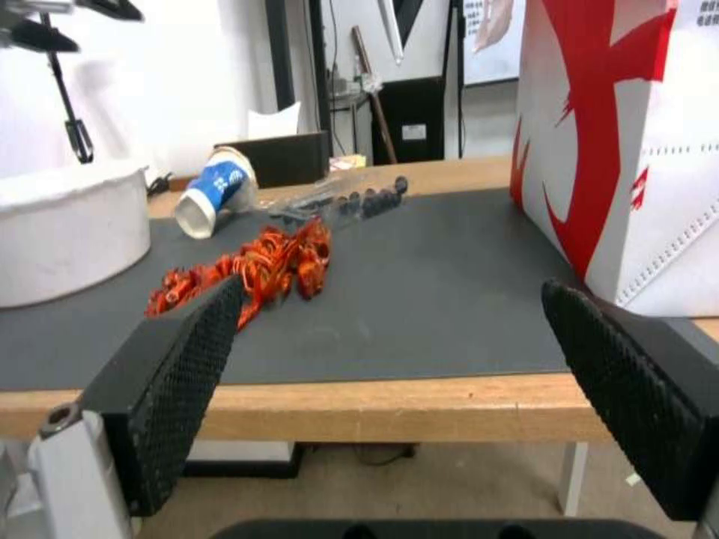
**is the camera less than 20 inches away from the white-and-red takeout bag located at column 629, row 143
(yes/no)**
Yes

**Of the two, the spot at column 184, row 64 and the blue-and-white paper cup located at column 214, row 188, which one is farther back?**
The spot at column 184, row 64

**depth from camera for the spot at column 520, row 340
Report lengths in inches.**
10.5 inches

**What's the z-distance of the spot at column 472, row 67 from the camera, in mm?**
2340 millimetres

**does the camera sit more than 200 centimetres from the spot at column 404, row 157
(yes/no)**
Yes

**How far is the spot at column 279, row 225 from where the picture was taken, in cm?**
55.0 centimetres

